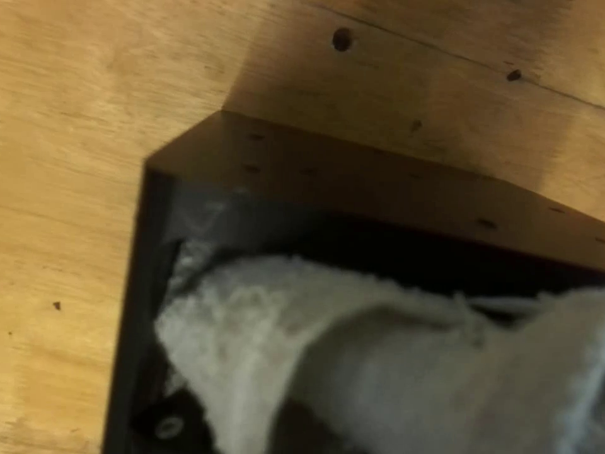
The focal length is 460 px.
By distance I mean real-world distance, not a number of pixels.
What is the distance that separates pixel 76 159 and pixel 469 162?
0.18 metres

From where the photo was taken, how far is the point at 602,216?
225mm

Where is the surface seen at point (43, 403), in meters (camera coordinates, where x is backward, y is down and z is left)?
(-0.239, 0.091, 0.133)

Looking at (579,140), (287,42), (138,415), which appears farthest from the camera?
(579,140)

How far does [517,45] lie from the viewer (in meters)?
0.20

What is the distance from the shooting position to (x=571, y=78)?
204 millimetres

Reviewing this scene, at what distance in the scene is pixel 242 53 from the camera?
0.633ft

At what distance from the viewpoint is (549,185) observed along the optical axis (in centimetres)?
21.8

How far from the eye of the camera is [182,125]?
20.1 cm

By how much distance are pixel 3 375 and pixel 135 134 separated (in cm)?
14.2

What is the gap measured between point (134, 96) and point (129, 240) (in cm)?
6.5

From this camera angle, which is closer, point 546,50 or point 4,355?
point 546,50

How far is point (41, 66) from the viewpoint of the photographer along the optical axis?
0.624 ft

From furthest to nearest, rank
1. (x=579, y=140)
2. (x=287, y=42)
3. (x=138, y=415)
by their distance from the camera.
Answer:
(x=579, y=140) → (x=287, y=42) → (x=138, y=415)

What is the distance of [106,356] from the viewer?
0.764 ft

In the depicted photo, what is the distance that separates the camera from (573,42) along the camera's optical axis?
0.654 feet

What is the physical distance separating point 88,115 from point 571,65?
21.0 cm

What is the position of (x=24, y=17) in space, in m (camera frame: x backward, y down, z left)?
(-0.184, -0.083, 0.110)

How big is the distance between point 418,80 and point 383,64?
0.02 meters

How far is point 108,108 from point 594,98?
214mm

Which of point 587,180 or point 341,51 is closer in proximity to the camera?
point 341,51

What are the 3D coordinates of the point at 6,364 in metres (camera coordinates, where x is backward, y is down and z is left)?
(-0.231, 0.069, 0.147)
